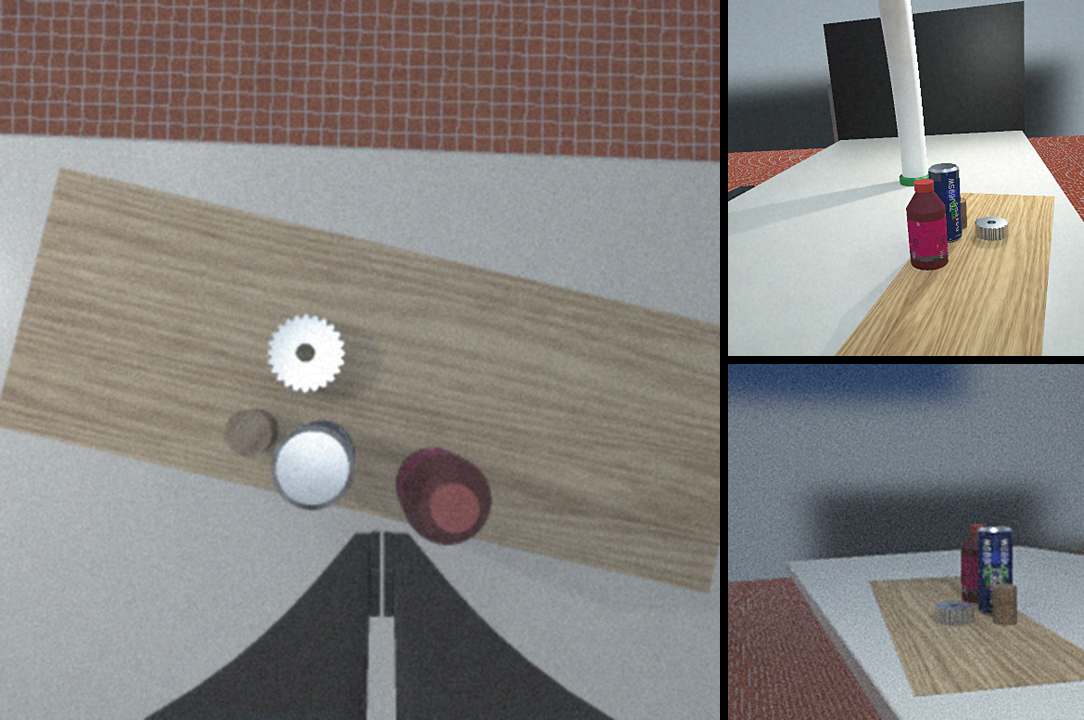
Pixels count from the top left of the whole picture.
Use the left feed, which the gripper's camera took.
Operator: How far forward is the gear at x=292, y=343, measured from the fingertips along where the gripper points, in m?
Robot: 0.398 m in the pointing direction.
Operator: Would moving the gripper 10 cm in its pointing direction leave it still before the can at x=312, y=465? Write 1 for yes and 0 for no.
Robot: 1
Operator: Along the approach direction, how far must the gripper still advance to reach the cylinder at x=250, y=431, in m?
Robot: Approx. 0.348 m.
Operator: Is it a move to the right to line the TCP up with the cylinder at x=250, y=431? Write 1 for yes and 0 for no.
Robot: 0
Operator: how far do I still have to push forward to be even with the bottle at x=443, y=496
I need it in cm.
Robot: About 26.5 cm.
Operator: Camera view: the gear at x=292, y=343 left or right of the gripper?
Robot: It's left for the gear at x=292, y=343.
